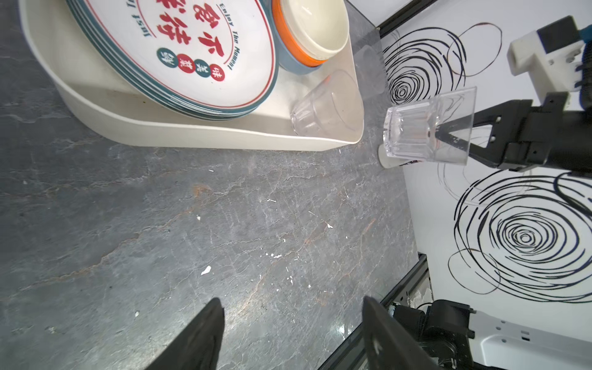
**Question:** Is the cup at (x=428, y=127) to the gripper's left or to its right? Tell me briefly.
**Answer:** My answer: right.

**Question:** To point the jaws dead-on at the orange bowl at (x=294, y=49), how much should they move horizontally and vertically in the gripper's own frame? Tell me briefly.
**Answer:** You'd move 0.6 cm to the right and 12.1 cm up.

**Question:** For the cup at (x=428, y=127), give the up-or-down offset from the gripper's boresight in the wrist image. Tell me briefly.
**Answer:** Go 4.0 cm up.

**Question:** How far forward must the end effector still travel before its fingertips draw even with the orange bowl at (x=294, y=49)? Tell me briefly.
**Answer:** 27.9 cm more.

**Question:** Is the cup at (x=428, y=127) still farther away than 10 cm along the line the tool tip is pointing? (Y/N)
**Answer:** Y

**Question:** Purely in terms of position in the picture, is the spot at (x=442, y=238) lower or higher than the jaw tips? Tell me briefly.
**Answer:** In the picture, the spot at (x=442, y=238) appears higher than the jaw tips.

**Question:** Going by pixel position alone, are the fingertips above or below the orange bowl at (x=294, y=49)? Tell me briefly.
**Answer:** The fingertips appear below the orange bowl at (x=294, y=49) in the image.

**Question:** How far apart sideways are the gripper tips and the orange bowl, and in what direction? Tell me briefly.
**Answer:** Around 0.6 cm to the right.

